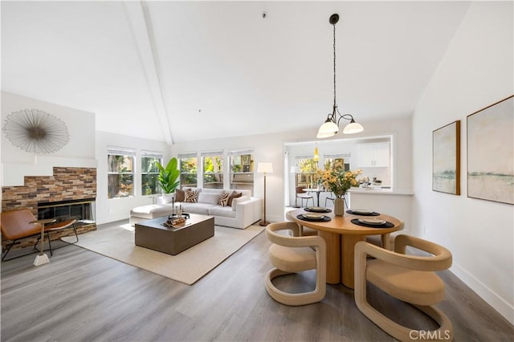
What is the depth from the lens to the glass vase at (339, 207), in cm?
243.0
